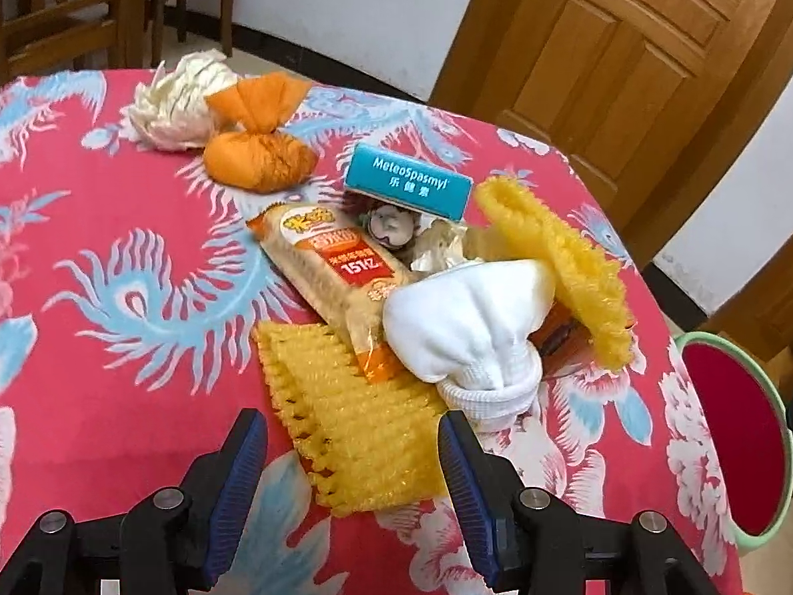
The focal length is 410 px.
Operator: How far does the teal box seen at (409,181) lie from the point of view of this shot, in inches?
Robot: About 6.0 in
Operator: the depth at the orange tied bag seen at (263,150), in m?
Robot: About 0.208 m
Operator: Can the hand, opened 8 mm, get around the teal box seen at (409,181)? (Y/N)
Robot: N
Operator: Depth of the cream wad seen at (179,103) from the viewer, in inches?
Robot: About 7.6 in
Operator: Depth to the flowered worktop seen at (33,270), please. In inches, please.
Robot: About 6.0 in
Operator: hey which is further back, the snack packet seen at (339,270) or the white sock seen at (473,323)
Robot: The snack packet
